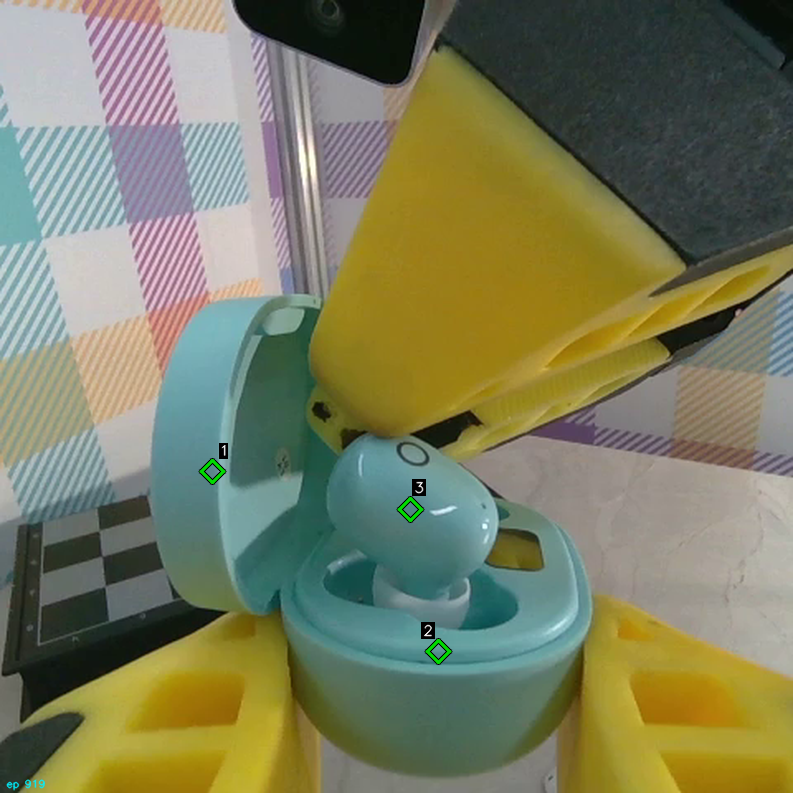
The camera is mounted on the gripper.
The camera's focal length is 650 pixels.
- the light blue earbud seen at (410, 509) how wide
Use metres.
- Best guess: 0.020 m.
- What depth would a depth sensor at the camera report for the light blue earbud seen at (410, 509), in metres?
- Roughly 0.072 m.
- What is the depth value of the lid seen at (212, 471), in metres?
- Looks like 0.070 m.
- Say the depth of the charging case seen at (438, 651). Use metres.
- Around 0.068 m.
